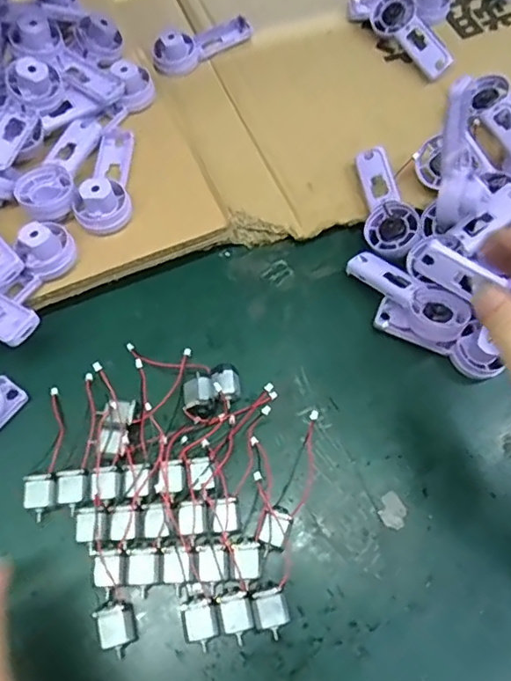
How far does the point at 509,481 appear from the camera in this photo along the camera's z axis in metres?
0.36

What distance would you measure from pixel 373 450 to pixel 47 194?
28.7cm

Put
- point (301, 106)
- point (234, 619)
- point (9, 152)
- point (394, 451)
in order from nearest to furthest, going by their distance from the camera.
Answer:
point (234, 619)
point (394, 451)
point (9, 152)
point (301, 106)

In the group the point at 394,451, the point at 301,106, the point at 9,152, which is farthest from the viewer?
the point at 301,106

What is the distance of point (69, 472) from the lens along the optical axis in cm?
34.2

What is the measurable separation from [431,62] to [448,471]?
345 mm

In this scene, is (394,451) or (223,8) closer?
(394,451)

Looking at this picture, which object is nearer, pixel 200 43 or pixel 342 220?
pixel 342 220

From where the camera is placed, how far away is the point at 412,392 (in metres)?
0.38

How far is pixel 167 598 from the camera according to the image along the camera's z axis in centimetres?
32.7

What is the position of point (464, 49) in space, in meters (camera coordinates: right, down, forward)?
(0.186, -0.258, 0.497)

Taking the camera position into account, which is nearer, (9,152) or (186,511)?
(186,511)

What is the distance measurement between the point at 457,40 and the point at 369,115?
0.12 meters

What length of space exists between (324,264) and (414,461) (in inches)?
6.30

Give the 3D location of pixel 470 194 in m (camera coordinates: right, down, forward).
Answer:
(0.145, -0.098, 0.376)

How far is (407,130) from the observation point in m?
0.47

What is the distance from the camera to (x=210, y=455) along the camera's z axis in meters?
0.35

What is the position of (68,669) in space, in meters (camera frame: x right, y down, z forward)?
(-0.107, 0.187, 0.316)

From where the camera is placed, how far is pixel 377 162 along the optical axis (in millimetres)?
431

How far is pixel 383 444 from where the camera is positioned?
0.37 metres

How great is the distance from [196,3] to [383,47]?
0.18 m

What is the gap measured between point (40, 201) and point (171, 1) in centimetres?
27.6

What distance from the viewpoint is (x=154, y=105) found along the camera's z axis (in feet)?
1.49
